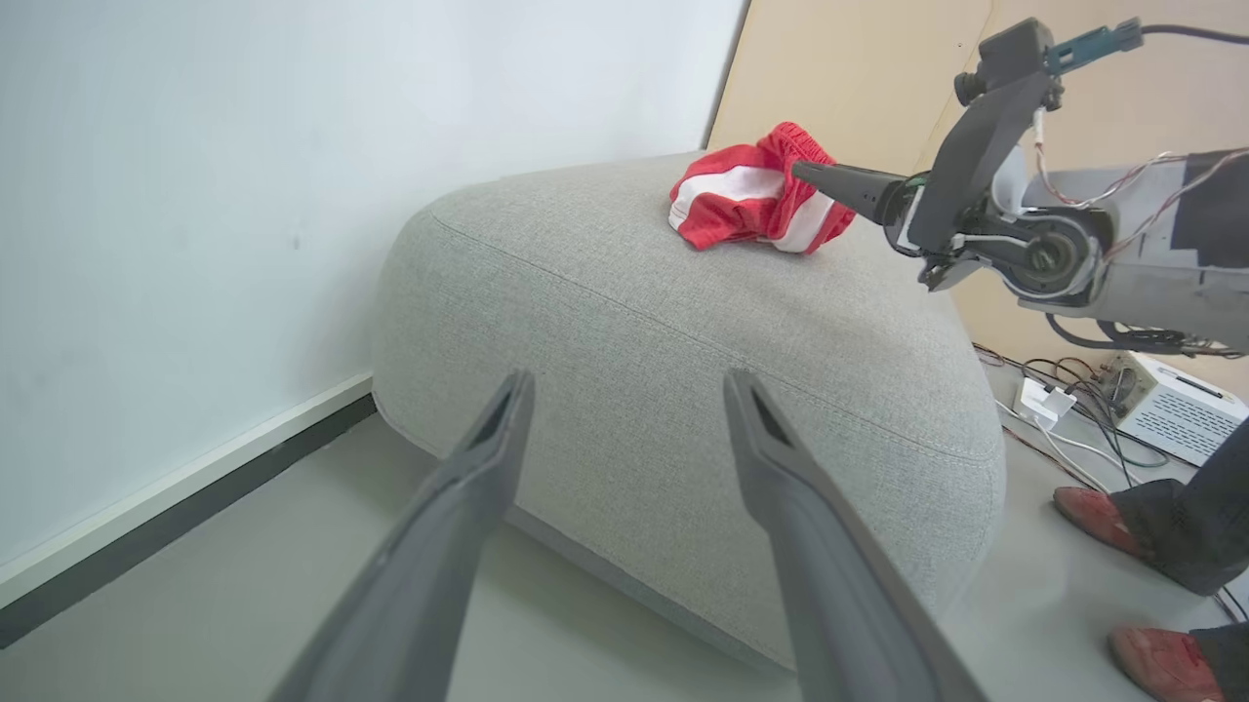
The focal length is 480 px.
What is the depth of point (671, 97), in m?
1.015
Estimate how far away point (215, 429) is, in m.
0.416
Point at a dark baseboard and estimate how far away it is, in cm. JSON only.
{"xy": [175, 517], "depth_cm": 40.4}
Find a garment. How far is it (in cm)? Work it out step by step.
Position in the image: (741, 199)
Edges: (733, 146), (774, 247)
Size in pixels = √((774 − 733)² + (247 − 146)²) = 109 px
Physical size ≈ 9.5 cm
Distance = focal length × physical size / size in pixels = 480 × 9.5 / 109 = 41.8 cm
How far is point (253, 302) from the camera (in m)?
0.402
